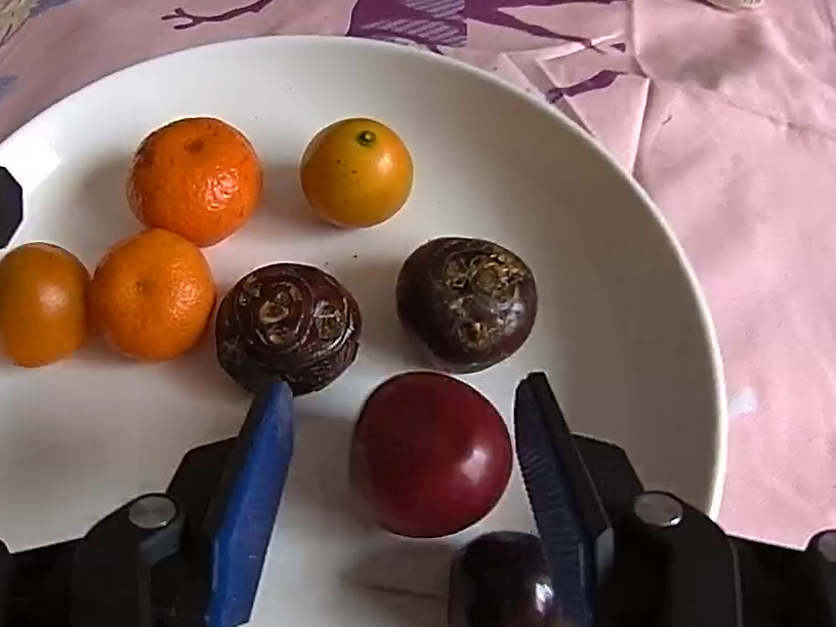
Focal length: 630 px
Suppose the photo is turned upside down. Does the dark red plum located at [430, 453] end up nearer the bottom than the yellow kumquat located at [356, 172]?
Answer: no
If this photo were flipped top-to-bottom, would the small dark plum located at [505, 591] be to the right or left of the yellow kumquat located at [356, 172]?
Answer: right
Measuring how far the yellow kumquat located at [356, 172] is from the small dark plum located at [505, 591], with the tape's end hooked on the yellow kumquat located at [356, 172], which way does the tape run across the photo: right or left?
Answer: right
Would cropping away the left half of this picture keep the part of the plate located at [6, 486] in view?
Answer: no
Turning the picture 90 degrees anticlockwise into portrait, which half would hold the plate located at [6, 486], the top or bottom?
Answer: bottom
